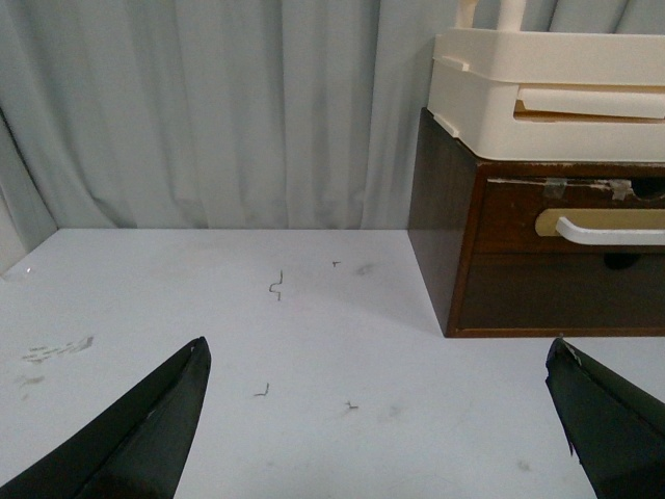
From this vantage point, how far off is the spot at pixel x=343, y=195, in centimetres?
Approximately 66.6 cm.
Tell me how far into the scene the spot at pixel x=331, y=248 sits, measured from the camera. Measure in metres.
Approximately 0.670 m.
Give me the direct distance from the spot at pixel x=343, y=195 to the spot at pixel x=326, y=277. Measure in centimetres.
Approximately 14.5 cm.
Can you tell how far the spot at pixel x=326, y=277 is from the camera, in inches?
Approximately 23.6 in.
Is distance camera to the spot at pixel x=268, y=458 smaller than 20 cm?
Nope.
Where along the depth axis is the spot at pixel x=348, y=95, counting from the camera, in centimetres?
Approximately 57.5 cm.
